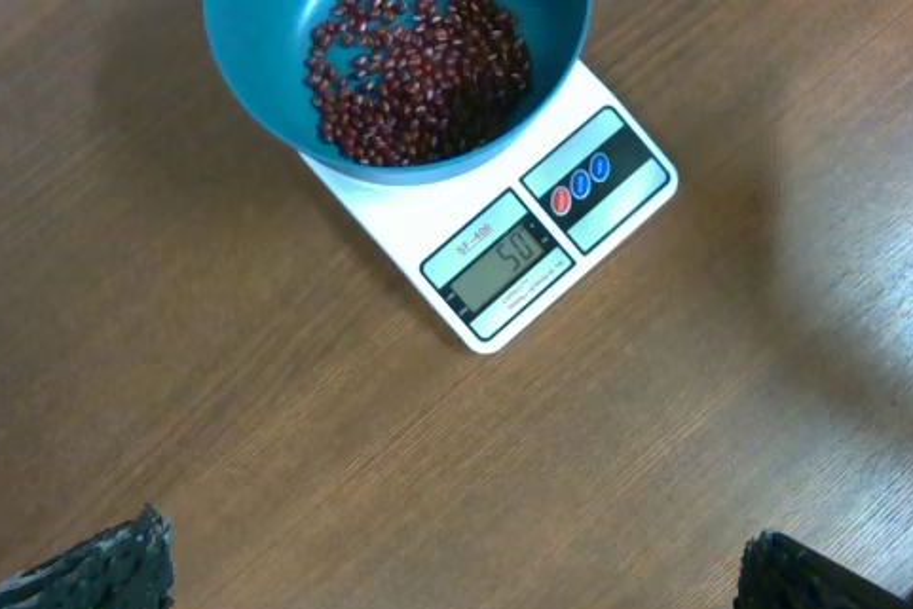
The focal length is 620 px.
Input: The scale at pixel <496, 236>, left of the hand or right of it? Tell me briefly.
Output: The scale at pixel <496, 236> lies to the gripper's right.
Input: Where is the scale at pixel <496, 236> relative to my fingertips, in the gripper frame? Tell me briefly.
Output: Move 1.6 cm right, 2.3 cm down and 25.5 cm forward.
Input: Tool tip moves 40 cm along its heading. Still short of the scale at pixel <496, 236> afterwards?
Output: no
